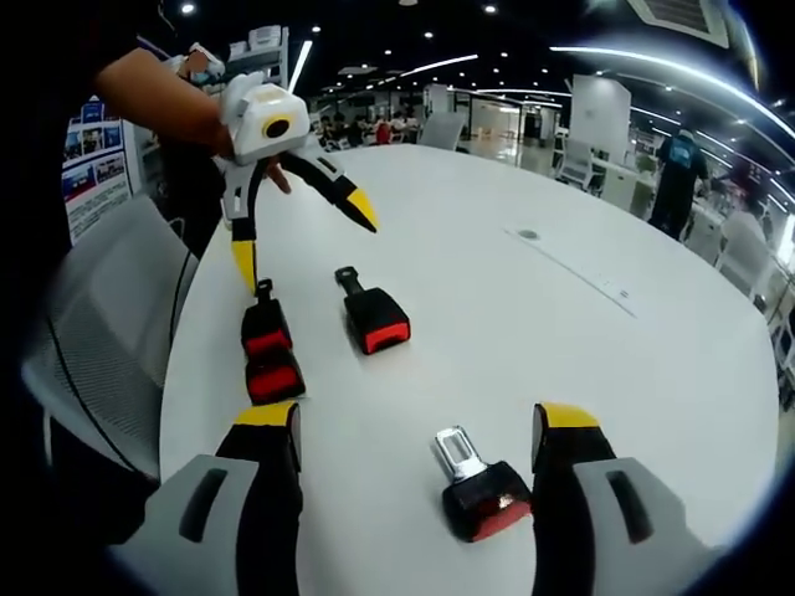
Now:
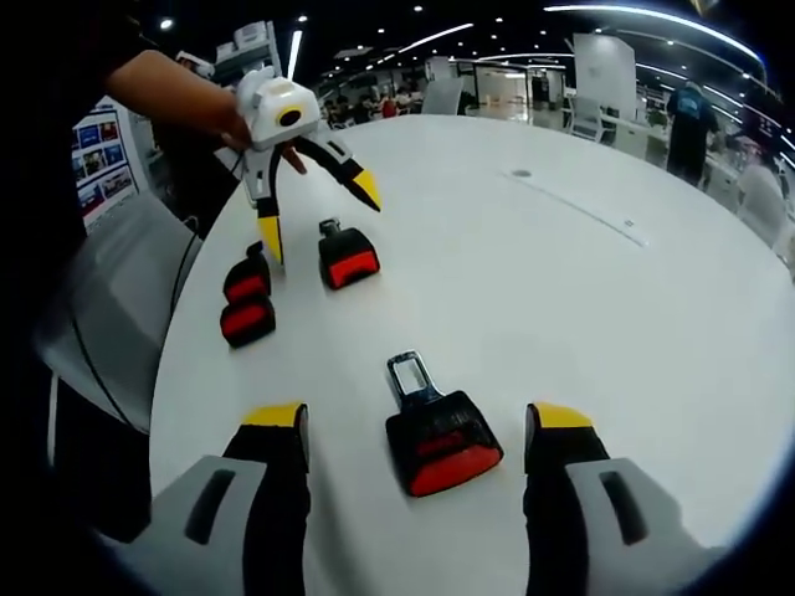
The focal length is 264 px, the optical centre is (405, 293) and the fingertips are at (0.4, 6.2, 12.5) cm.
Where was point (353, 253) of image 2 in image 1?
[388, 322]
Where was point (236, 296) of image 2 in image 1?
[255, 348]
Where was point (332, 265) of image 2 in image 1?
[367, 332]
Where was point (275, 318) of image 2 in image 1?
[303, 379]
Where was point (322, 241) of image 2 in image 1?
[347, 299]
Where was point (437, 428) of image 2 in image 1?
[487, 492]
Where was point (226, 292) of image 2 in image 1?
[244, 343]
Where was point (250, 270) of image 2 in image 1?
[268, 320]
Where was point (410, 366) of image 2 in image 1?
[456, 440]
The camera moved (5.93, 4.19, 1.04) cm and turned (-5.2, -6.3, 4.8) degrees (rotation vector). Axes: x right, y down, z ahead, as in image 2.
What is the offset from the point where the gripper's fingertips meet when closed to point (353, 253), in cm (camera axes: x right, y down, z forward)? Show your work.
In image 1: (388, 322)
Lens distortion: small
Without the rotation = (388, 322) rotated by (5.2, 6.3, -4.8) degrees = (419, 298)
Shift in x = 419 - 353 = 66 px
Pixels from centre = 419 - 405 = 14 px
Depth = (focal length * move right - pixels from centre * move ahead) / shift = (264 * 5.93 - 14 * 1.04) / 66 = (1565.52 - 14.56) / 66 = 1550.96 / 66 = 23.5 cm
Right of the camera: about -4.8 cm
Down from the camera: about -3.6 cm
Offset = (right, down, depth) - fingertips = (-4.8, -3.6, 23.5) - (0.4, 6.2, 12.5) = (-5.2, -9.8, 11.0) cm
If I closed now, would that point be between the fingertips? no
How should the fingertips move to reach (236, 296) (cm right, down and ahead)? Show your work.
In image 1: (255, 348)
Lens distortion: too large to triangulate
Depth: about 22.9 cm
Right of the camera: about -17.3 cm
Down from the camera: about 0.3 cm
Offset = (right, down, depth) - fingertips = (-17.3, 0.3, 22.9) - (0.4, 6.2, 12.5) = (-17.7, -5.9, 10.4) cm
If I closed now, would that point be between the fingertips? no
